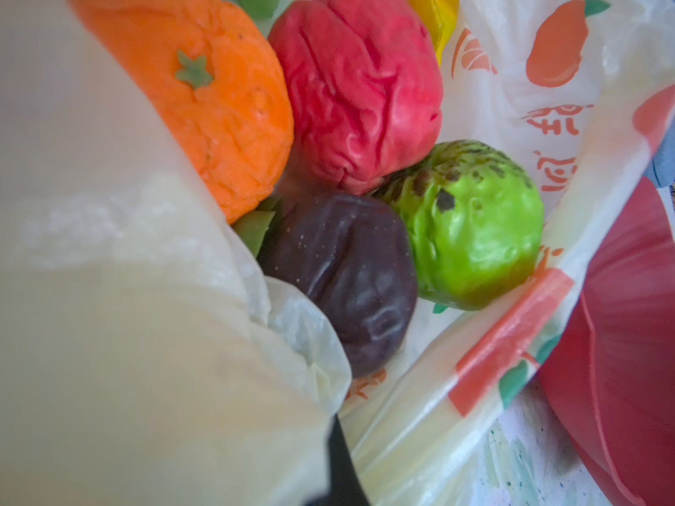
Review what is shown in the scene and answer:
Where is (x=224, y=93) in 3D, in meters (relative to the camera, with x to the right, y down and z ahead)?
(-0.029, -0.038, 0.069)

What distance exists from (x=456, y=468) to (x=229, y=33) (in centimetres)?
13.5

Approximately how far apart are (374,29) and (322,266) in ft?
0.230

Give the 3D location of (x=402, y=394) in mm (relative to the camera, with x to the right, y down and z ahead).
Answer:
(21, 44, 97)

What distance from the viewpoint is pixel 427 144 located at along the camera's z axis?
103 mm

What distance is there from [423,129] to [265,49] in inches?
2.18

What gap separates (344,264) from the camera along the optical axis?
8.4 centimetres

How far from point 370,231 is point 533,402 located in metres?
0.211

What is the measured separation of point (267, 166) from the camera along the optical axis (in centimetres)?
8.0

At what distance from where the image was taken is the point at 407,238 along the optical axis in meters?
0.098

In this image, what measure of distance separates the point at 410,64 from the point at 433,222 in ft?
0.158

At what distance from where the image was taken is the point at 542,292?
0.337 ft

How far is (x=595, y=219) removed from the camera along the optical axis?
0.361 feet

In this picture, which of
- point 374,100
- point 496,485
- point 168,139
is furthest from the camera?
point 496,485

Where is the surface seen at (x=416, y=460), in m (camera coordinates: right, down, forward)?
(0.024, 0.060, 0.093)

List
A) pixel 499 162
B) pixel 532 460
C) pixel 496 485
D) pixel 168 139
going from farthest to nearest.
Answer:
pixel 532 460 > pixel 496 485 > pixel 499 162 > pixel 168 139

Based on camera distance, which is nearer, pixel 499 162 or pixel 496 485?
pixel 499 162

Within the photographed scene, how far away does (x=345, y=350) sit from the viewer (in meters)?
0.085

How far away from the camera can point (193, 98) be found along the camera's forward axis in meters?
0.065

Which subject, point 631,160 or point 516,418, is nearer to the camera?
point 631,160

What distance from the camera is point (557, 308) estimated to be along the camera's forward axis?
10.4 centimetres

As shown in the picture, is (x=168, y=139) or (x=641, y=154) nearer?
(x=168, y=139)

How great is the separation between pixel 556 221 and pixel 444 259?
4.9 cm
